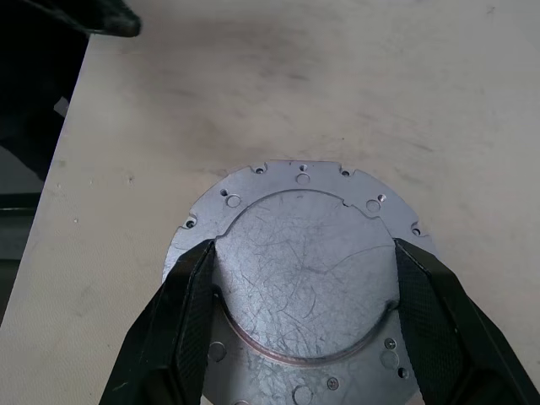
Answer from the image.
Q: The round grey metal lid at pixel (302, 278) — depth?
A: ~96 mm
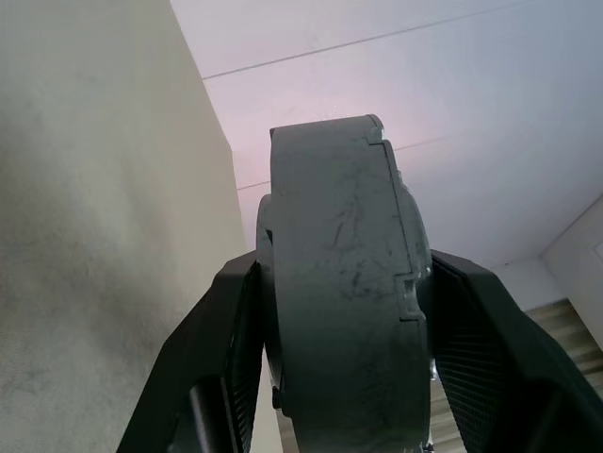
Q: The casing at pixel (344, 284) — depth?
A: ~75 mm
